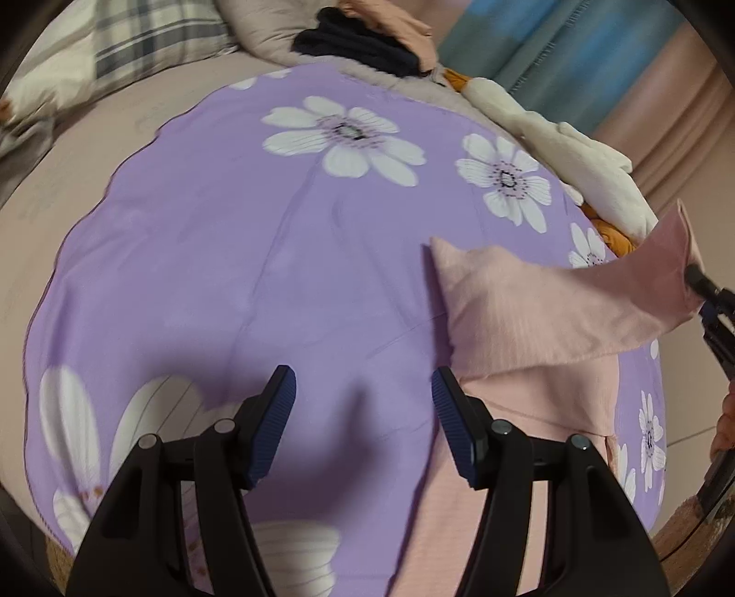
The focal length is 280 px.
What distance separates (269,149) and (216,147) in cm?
6.1

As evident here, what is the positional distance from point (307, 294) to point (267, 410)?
0.417 ft

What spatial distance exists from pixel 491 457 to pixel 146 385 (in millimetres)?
172

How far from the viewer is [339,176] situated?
0.937ft

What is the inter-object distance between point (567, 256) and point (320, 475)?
21.97 inches

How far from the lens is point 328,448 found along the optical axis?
150mm

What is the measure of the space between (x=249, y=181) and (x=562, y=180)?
782mm

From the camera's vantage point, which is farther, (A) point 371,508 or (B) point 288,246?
(B) point 288,246

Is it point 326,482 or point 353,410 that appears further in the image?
point 353,410

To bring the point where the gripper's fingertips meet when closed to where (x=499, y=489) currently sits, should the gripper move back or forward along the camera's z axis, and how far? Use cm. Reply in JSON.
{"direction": "back", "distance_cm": 8.0}

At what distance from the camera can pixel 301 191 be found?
25.0cm

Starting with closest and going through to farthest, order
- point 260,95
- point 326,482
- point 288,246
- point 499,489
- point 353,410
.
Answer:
point 499,489 < point 326,482 < point 353,410 < point 288,246 < point 260,95

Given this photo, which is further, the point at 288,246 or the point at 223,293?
the point at 288,246

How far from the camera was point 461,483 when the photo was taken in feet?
0.541

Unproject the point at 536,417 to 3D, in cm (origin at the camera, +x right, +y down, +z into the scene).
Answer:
(16.4, 11.4, 22.4)

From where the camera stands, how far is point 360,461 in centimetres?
15.4

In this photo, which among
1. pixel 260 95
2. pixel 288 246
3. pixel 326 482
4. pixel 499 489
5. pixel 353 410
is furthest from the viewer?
pixel 260 95

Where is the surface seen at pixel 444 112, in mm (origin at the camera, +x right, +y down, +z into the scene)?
(154, -383, 466)

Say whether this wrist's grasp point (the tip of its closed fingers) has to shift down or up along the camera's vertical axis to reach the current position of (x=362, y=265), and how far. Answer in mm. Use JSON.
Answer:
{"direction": "up", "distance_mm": 64}

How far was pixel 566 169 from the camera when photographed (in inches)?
22.08

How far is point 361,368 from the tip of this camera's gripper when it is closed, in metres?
0.058

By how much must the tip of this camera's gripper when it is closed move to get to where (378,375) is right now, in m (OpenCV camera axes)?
(0.007, 0.017, 0.060)

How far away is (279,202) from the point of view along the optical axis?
233 millimetres

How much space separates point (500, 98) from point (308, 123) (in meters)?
0.663

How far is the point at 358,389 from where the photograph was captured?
179 mm

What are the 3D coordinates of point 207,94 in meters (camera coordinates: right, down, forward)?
(-0.238, -0.305, 0.282)

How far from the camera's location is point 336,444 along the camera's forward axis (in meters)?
0.154
